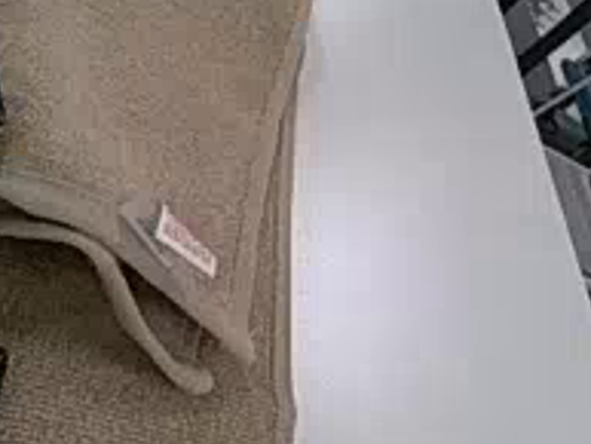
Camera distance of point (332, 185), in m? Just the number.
0.342
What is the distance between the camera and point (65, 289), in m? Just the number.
0.221
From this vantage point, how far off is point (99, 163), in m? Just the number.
0.230
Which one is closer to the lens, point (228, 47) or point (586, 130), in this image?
point (228, 47)
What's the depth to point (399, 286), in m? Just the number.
0.332
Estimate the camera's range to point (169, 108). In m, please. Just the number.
0.279
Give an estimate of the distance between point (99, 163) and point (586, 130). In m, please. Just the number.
2.656
